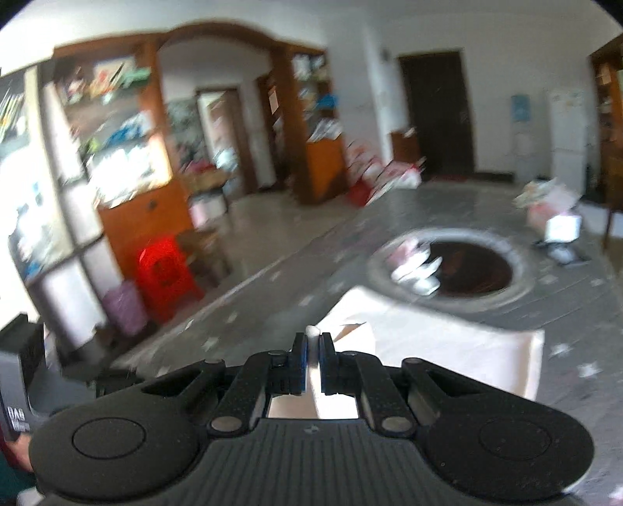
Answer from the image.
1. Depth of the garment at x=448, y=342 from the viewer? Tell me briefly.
Roughly 1.0 ft from the viewpoint.
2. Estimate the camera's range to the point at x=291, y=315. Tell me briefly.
That's 1.4 ft.
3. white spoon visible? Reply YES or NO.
NO
